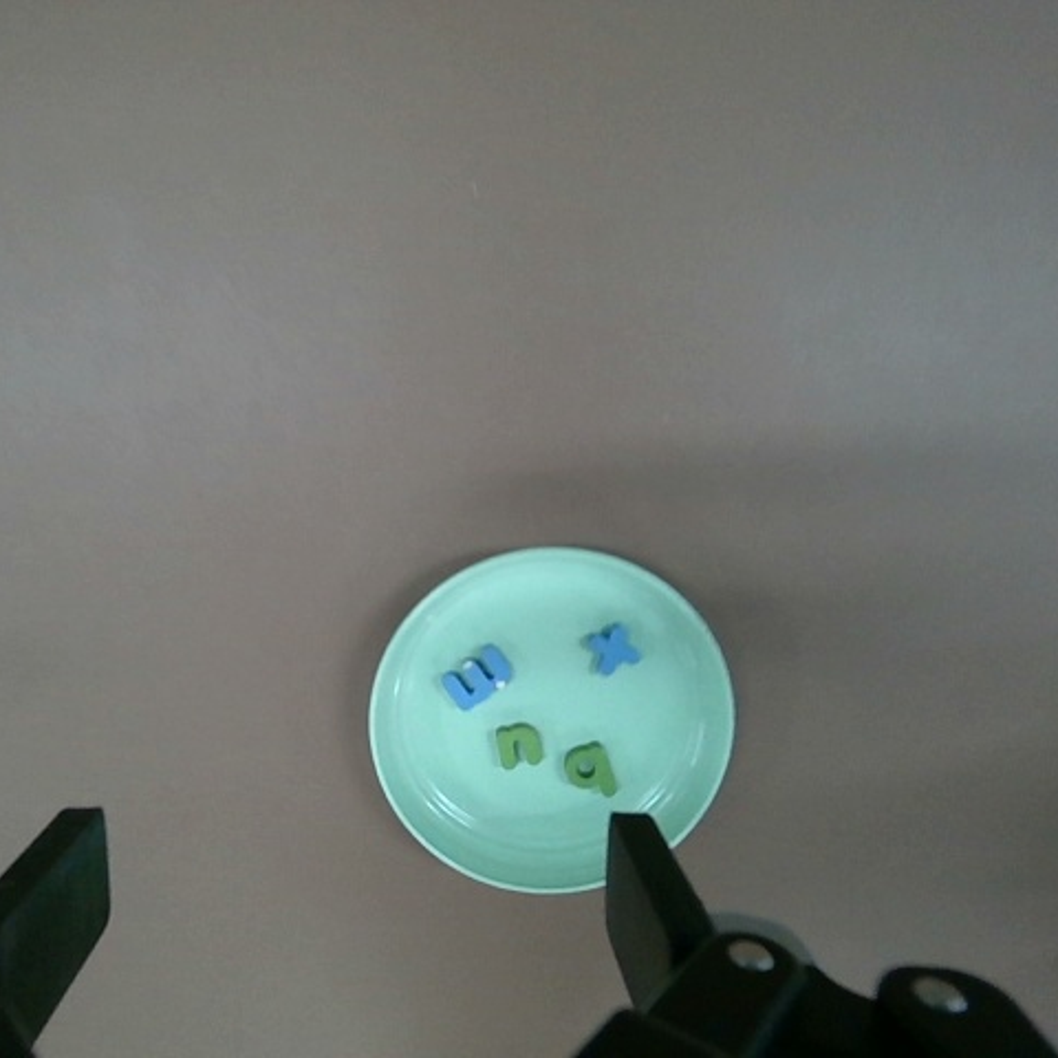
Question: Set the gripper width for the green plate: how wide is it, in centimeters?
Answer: 20.0 centimeters.

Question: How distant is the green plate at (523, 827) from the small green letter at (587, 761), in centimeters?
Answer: 5.6 centimeters.

